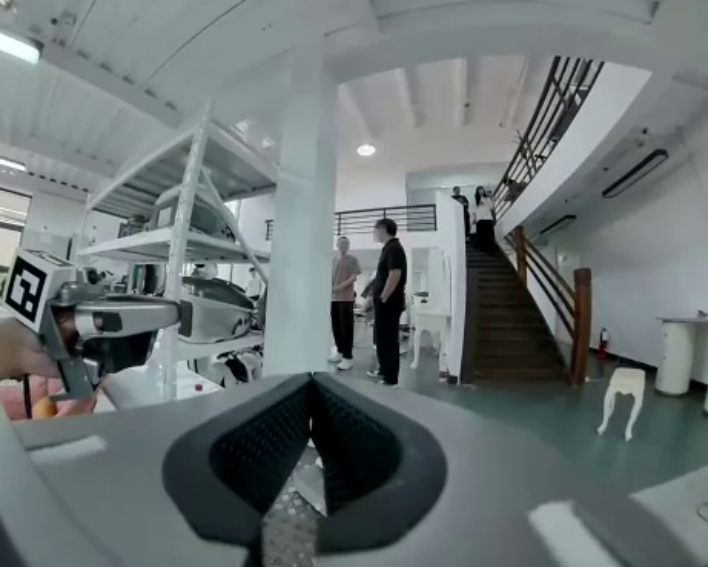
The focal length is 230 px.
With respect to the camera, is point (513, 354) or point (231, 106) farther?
point (513, 354)

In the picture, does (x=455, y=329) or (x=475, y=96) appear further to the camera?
(x=475, y=96)

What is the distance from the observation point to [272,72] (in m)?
1.167

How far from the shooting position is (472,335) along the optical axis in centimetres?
253.0

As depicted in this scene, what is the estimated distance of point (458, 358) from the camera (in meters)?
2.550

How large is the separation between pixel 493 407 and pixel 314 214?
221.1cm

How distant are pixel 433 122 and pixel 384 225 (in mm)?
5441

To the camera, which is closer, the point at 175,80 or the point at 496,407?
the point at 175,80

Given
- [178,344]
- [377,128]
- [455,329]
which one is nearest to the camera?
[178,344]

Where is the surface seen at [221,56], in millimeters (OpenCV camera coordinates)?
(-877, -1612, 1033)

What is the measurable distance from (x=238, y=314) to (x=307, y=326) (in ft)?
1.055

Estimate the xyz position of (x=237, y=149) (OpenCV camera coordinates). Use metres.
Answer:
(-0.507, -0.596, 0.852)

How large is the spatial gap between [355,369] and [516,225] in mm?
3802

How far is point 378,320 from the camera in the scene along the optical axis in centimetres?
245.9

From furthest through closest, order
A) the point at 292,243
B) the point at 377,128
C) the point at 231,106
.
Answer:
the point at 377,128 → the point at 231,106 → the point at 292,243

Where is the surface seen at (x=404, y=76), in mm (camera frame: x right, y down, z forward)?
(1331, -4671, 4183)

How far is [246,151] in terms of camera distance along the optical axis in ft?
2.940

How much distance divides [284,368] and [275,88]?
1.717 meters

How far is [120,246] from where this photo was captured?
2.537 feet

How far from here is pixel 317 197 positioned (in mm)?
1015

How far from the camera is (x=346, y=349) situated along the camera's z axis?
127.40 inches

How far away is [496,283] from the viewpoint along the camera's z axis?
12.541 ft

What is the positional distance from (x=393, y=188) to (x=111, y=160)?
666.2 centimetres
